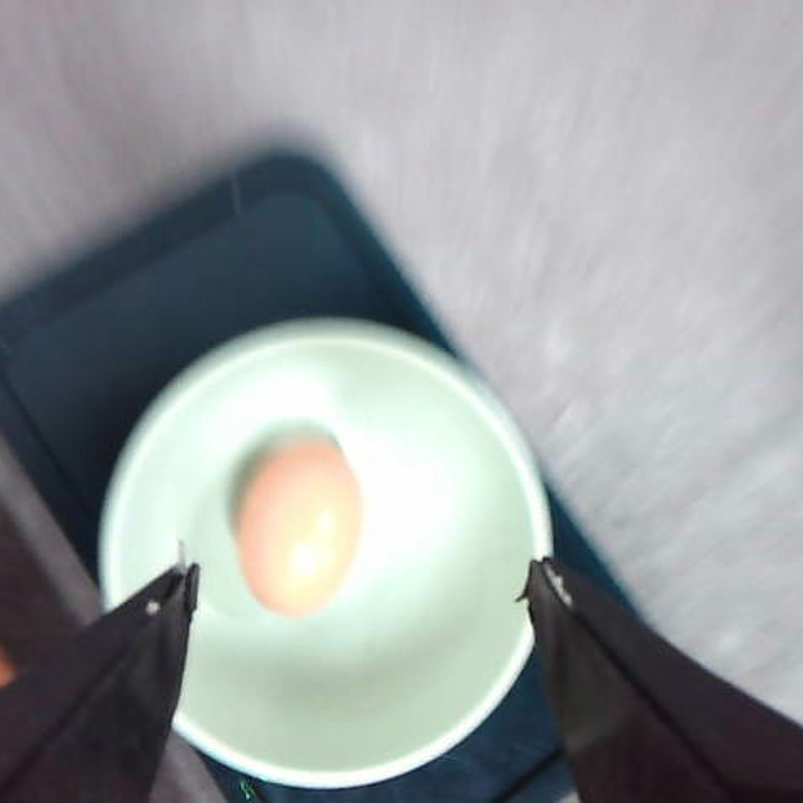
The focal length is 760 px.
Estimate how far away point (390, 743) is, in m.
0.239
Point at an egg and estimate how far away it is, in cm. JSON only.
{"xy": [300, 501], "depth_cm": 26.7}
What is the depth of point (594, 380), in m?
0.321
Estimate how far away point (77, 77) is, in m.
0.325
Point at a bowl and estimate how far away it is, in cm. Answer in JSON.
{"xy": [347, 695], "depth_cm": 26.4}
